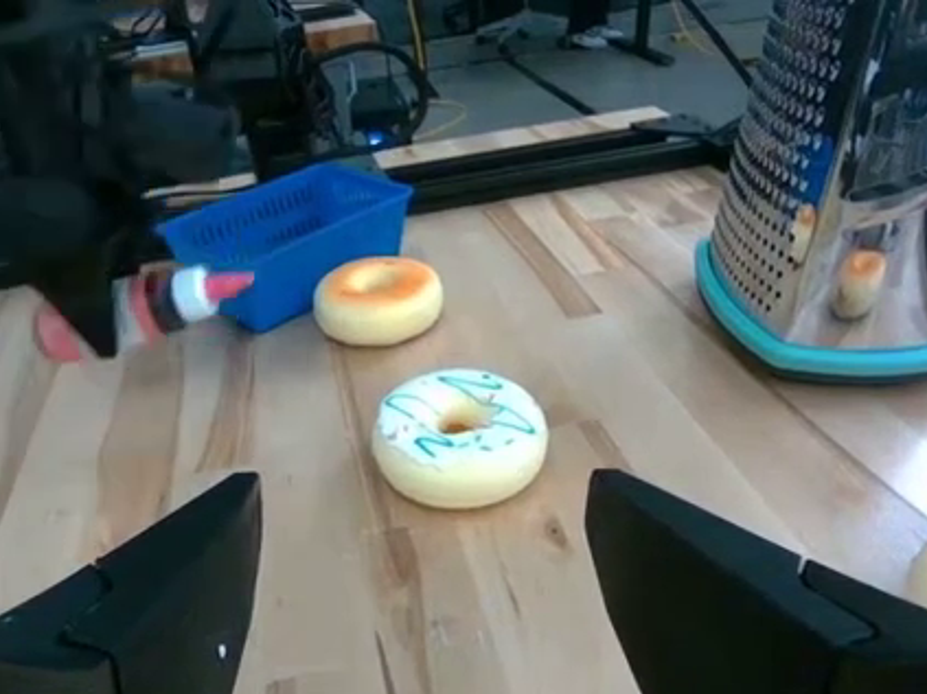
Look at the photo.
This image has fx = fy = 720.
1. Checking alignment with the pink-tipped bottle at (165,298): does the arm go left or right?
left
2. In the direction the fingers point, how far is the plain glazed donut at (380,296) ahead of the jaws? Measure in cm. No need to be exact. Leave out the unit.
33
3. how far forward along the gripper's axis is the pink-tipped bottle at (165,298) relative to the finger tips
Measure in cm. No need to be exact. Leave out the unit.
27
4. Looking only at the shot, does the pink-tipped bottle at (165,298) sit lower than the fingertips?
No.
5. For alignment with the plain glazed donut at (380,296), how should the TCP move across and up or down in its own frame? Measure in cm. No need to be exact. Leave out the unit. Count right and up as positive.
[-1, -4]
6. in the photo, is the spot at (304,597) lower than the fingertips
Yes.
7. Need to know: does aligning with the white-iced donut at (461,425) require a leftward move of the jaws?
No.
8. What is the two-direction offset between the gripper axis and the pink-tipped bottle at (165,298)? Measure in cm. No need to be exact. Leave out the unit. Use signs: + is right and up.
[-12, -3]
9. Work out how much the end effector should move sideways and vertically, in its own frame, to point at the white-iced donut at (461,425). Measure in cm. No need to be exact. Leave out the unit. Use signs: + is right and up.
[3, -8]
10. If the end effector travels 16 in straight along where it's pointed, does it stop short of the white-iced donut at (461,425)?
No.
